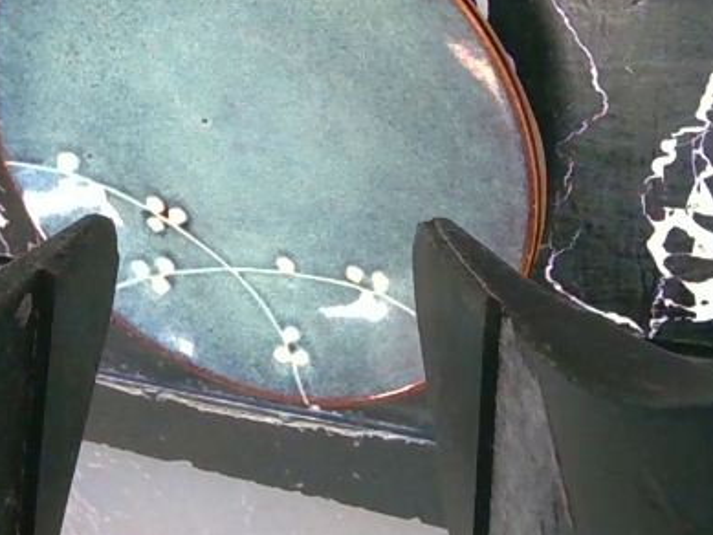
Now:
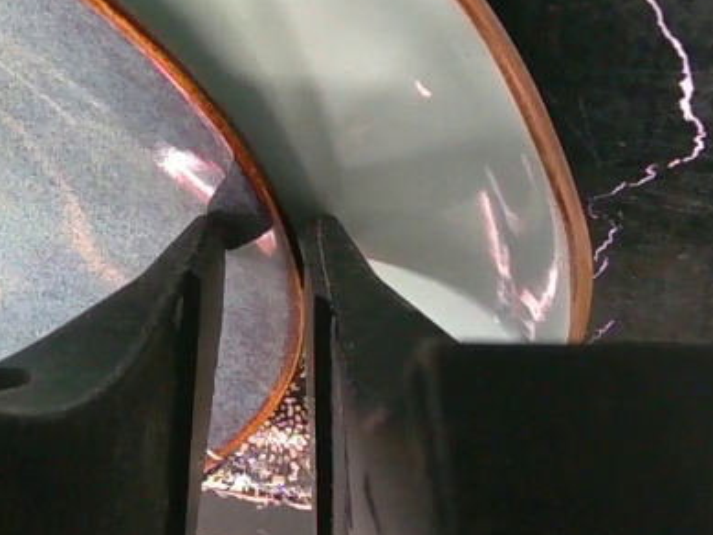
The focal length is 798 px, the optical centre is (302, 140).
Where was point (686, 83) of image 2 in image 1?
[593, 70]
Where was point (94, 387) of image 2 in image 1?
on the gripper
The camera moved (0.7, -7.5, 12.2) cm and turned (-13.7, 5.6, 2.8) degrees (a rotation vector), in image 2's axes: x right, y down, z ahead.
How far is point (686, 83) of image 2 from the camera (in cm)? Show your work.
Same point in image 1: (593, 70)
Lens distortion: small
Corrected for the turn = (593, 70) rotated by (13.7, -5.6, -2.8) degrees = (511, -138)
Disparity in y = -138 − 83 = -221 px
Pixels from centre = -138 − 140 = -278 px
Depth = (focal length × move down − pixels from centre × move ahead) ÷ disparity = (798 × (-7.5) − (-278) × 12.2) ÷ (-221) = (-5985 − (-3391.6)) ÷ (-221) = -2593.4 ÷ (-221) = 11.7 cm
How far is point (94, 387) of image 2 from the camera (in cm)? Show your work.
Same point in image 1: it moves with the camera, so can't triangulate
Depth ≈ 6.8 cm
